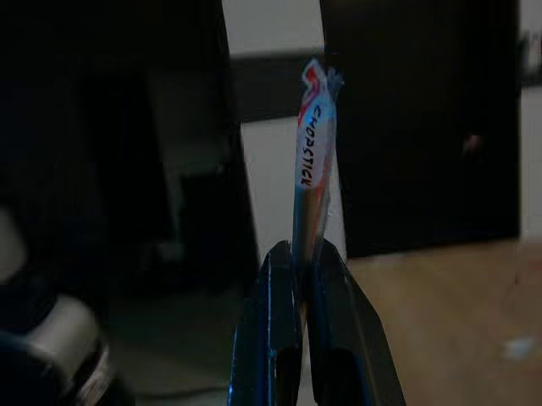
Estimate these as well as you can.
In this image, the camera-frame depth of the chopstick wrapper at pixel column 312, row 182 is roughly 8.3 centimeters.
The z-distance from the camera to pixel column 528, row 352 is 42.8 centimeters.
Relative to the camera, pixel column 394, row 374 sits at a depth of 6.5 centimeters.
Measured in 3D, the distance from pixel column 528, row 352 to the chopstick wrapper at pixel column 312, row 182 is 50.5 centimeters.
